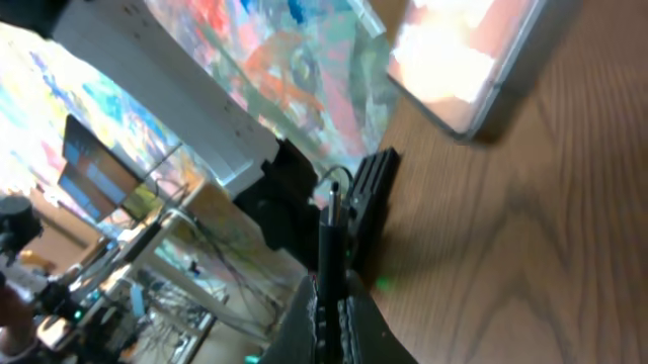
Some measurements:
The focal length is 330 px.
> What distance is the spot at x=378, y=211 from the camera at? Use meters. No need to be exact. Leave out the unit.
0.44
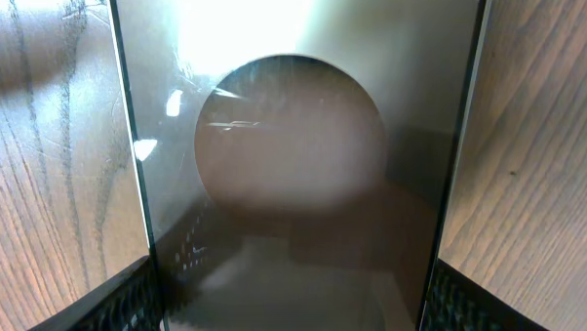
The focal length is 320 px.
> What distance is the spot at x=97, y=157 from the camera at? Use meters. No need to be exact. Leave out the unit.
0.19
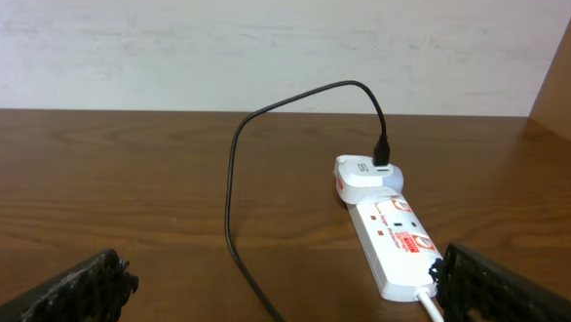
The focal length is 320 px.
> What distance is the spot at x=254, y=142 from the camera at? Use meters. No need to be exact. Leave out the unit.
0.50
